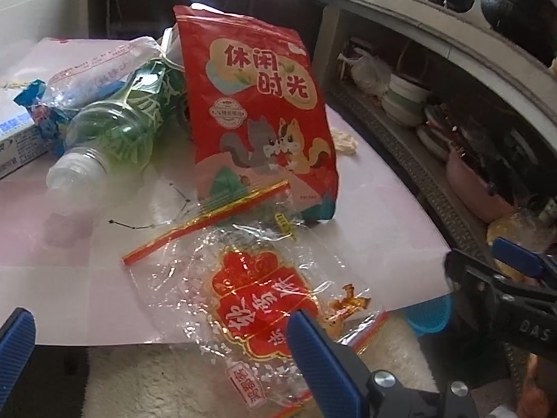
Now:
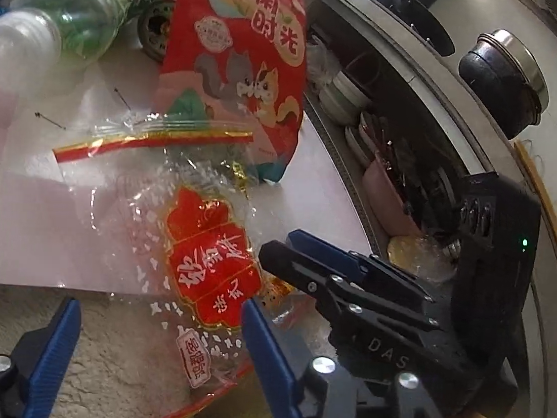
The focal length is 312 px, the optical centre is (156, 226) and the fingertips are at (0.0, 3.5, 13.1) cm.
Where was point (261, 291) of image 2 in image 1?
[319, 318]
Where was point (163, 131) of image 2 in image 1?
[202, 215]
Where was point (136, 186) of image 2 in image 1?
[188, 263]
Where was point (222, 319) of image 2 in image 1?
[277, 350]
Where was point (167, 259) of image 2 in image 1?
[215, 311]
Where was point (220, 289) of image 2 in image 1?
[275, 324]
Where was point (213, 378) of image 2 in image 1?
[270, 401]
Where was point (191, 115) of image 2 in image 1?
[229, 189]
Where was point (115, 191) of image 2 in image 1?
[170, 272]
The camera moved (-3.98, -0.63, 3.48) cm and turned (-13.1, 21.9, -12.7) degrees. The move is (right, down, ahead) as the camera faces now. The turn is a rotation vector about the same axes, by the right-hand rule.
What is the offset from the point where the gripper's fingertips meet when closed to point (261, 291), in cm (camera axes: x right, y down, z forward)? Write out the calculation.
In image 1: (319, 318)
Lens distortion: too large to triangulate
Depth by eye: about 15.1 cm
Right of the camera: about 5.4 cm
Down from the camera: about 3.3 cm
Offset = (right, down, depth) - fingertips = (5.4, 3.3, 15.1) - (0.0, 3.5, 13.1) = (5.4, -0.2, 2.0) cm
Between the fingers? no
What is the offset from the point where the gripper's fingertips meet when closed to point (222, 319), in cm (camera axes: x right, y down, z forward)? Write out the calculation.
In image 1: (277, 350)
Lens distortion: too large to triangulate
Depth by eye: about 13.3 cm
Right of the camera: about 2.9 cm
Down from the camera: about 4.2 cm
Offset = (right, down, depth) - fingertips = (2.9, 4.2, 13.3) - (0.0, 3.5, 13.1) = (2.9, 0.7, 0.2) cm
Between the fingers? maybe
